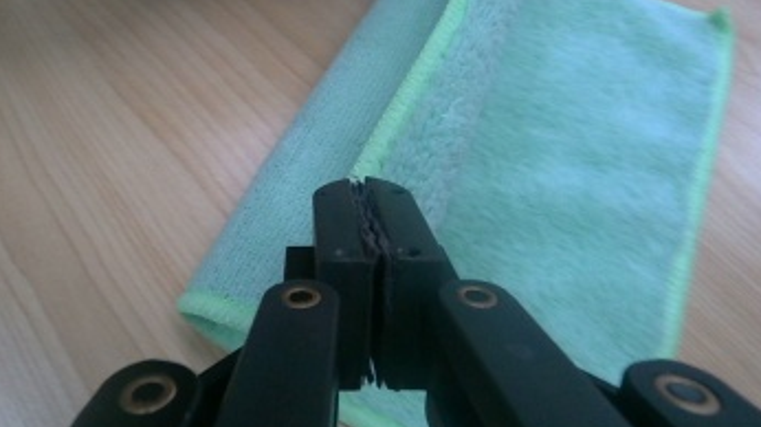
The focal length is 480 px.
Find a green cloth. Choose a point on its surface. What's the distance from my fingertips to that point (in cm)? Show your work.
Where the fingertips would meet: pixel (353, 219), depth ≈ 11.2 cm
Green cloth: pixel (520, 93), depth ≈ 20.7 cm
Forward = object depth - fingertip depth = 20.7 - 11.2 = 9.5 cm
Right of the fingertips ≈ 8.0 cm
Down from the fingertips ≈ -4.9 cm
Distance = sqrt(forward^2 + right^2 + down^2) = sqrt(9.5^2 + 8.0^2 + (-4.9)^2) = 13.4 cm
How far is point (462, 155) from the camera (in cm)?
18.2
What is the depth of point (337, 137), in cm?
18.9
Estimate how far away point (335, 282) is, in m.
0.08
